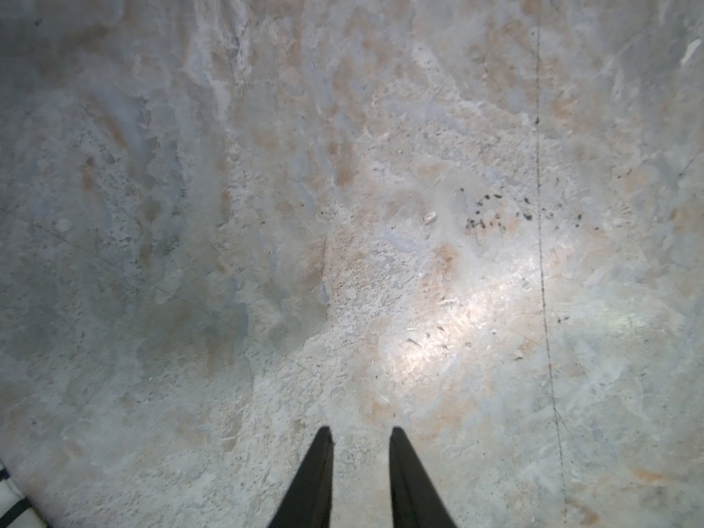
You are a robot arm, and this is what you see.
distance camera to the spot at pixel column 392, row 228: 0.13 meters.
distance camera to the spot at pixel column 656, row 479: 0.17 meters.
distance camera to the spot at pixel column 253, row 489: 0.15 meters.
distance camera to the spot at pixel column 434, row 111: 0.12 meters.
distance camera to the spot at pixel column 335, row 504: 0.16 meters.
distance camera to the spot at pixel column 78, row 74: 0.11 meters.
